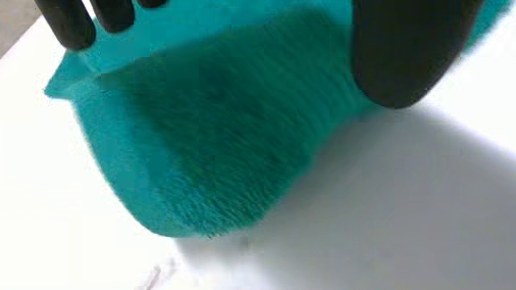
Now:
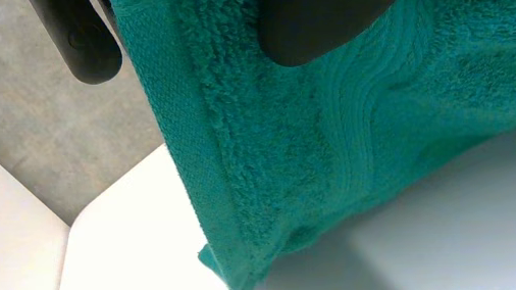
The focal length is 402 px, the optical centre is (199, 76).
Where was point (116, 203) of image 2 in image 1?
out of view
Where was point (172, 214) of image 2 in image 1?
[32, 79]
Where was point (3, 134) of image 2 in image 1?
out of view
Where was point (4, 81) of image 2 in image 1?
out of view
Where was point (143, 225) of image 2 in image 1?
[7, 97]
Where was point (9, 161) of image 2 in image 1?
out of view
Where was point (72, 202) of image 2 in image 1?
out of view
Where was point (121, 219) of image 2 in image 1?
out of view
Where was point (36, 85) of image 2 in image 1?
out of view
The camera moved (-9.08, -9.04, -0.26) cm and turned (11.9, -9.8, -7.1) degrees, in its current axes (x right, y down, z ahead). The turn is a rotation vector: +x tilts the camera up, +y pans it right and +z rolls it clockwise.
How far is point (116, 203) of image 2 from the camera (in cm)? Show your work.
In image 1: out of view, so can't triangulate
Depth by eye ≈ 64.8 cm
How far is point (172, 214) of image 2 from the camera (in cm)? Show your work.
In image 1: (32, 79)
Lens distortion: small
With the camera's turn undone = (32, 79) rotated by (-11.9, 9.8, 7.1) degrees = (102, 145)
Disparity in x = 102 − 172 = -70 px
Pixels from centre = 102 − 199 = -97 px
Depth = (focal length × move right − pixels from centre × move ahead) / disparity = (402 × (-9.08) − (-97) × (-0.26)) / (-70) = (-3650.16 − 25.22) / (-70) = -3675.38 / (-70) = 52.5 cm
